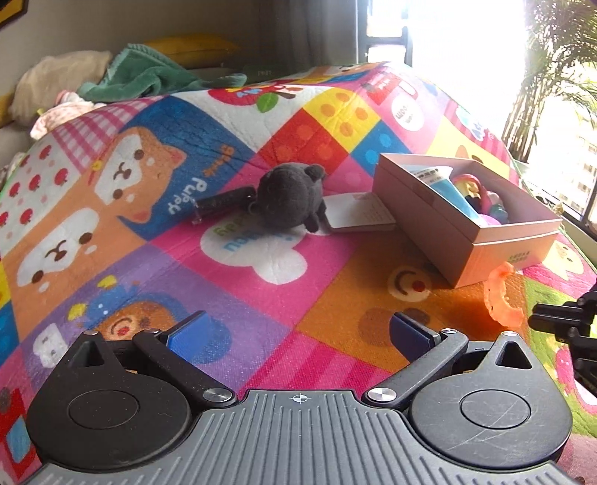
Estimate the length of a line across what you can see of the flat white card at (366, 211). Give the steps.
Real span: about 8.1 cm
Edges: (325, 213), (389, 210)
Apparent span = sqrt((389 - 325)^2 + (213 - 210)^2) = 64 px
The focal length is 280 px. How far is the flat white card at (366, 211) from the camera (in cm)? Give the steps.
Distance from the camera = focal length * real span / apparent span = 280 * 8.1 / 64 = 35.4 cm
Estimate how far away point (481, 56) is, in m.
1.546
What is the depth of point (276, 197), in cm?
27.5
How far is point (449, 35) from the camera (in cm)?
169.9
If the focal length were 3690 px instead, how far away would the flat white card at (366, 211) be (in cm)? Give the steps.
Distance from the camera = focal length * real span / apparent span = 3690 * 8.1 / 64 = 467.0 cm
